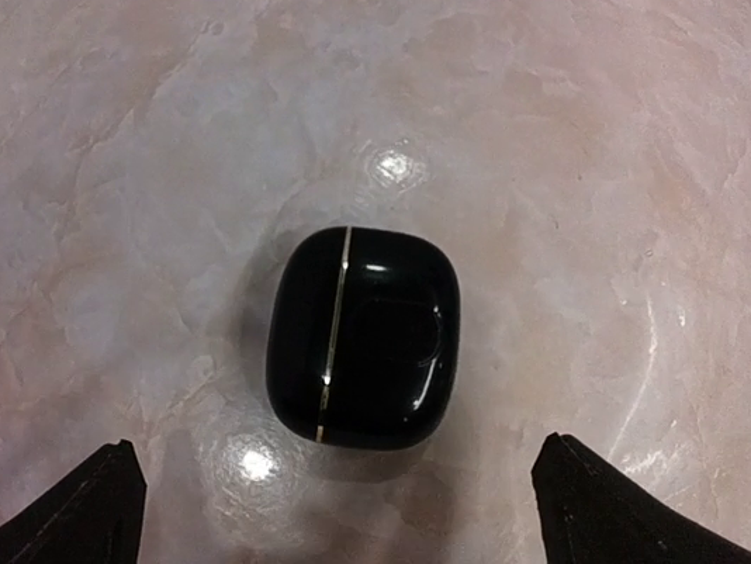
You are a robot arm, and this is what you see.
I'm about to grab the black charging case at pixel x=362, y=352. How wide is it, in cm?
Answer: Close to 4.3 cm.
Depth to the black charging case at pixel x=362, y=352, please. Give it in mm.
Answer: I'd say 107 mm.
